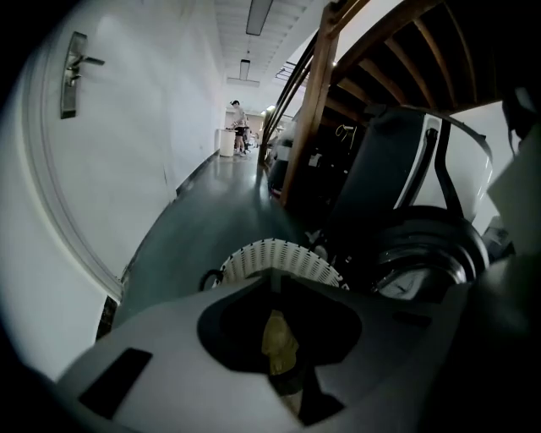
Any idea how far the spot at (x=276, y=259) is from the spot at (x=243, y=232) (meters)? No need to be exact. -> Looks like 0.57 meters.
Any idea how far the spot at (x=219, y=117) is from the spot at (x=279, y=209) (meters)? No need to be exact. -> Looks like 3.47 meters.
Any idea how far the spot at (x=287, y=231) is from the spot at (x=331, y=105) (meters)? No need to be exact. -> Looks like 1.37 meters.
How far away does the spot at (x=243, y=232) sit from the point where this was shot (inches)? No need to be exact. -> Looks like 38 inches.
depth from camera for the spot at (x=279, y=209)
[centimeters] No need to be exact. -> 138 centimeters or so.
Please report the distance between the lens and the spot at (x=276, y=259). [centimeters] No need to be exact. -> It's 45 centimeters away.
